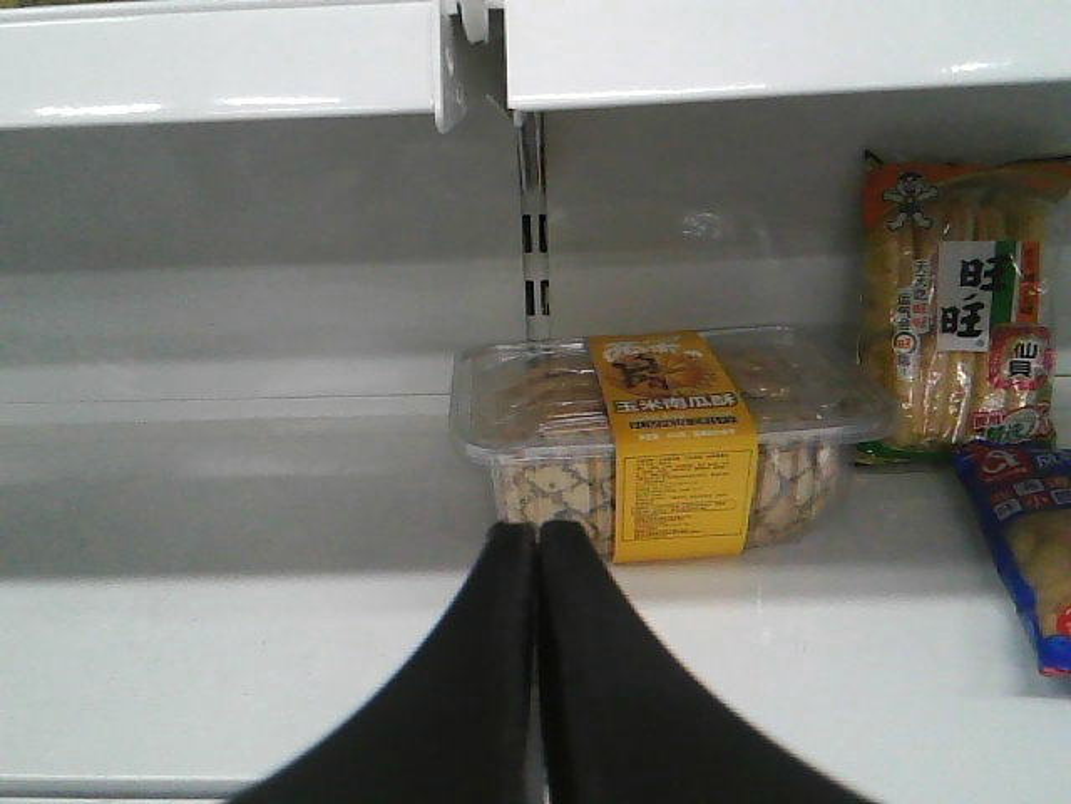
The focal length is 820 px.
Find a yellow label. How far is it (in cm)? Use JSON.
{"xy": [686, 434], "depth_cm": 41.8}
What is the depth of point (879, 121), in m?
0.554
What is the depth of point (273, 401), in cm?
66.8
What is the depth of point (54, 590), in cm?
48.6
